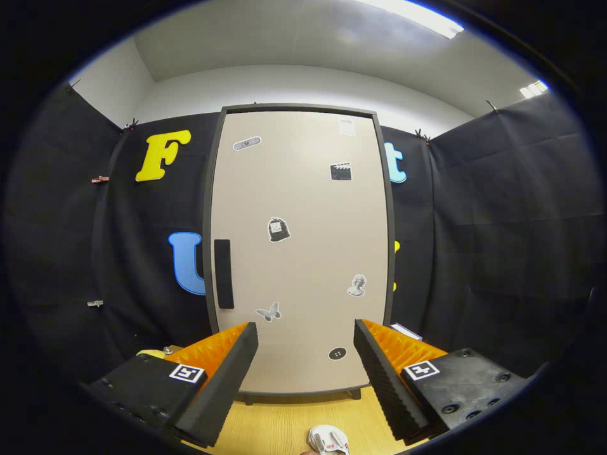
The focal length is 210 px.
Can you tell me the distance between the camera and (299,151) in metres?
0.392

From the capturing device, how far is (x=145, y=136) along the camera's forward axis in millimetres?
782

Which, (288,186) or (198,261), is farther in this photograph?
(198,261)

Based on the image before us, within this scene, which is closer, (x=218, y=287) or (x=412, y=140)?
(x=218, y=287)

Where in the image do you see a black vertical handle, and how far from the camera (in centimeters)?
(223, 274), 34.4 centimeters

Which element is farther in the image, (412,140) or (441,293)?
(412,140)

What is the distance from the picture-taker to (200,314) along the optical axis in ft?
2.452

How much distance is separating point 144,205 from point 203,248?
69.5 cm

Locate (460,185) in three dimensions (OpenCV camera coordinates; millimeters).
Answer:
(844, -270, 874)

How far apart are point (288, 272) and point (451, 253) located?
38.70 inches

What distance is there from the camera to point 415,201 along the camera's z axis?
39.82 inches

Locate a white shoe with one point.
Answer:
(329, 440)

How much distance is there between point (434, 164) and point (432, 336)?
3.903 ft

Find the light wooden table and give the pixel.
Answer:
[276,423]

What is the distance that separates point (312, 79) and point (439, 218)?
50.32 inches

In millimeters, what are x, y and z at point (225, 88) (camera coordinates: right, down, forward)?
(-485, -998, 942)

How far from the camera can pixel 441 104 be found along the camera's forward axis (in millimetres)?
1201

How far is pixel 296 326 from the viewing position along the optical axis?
359 millimetres

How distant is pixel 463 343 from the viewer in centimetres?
67.5

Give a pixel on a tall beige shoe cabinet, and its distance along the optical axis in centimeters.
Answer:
(301, 253), 37.3 centimeters

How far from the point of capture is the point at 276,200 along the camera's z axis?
0.377 m
